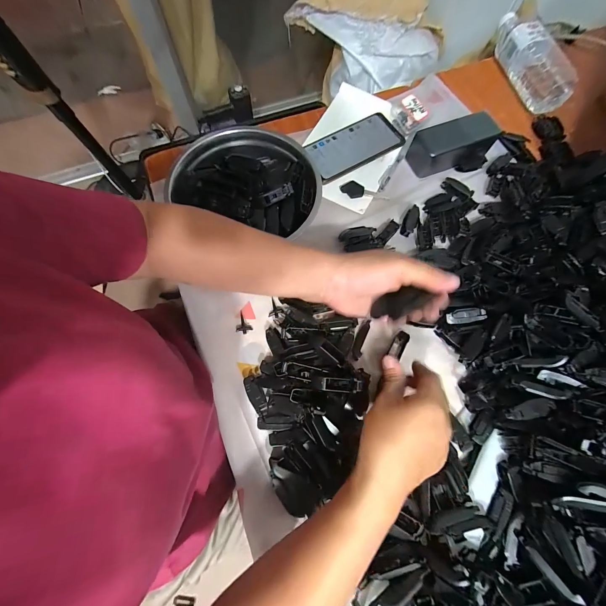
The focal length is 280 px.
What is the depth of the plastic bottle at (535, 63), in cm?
50.2
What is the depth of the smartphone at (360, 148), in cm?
46.3
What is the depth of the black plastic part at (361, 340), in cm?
36.9
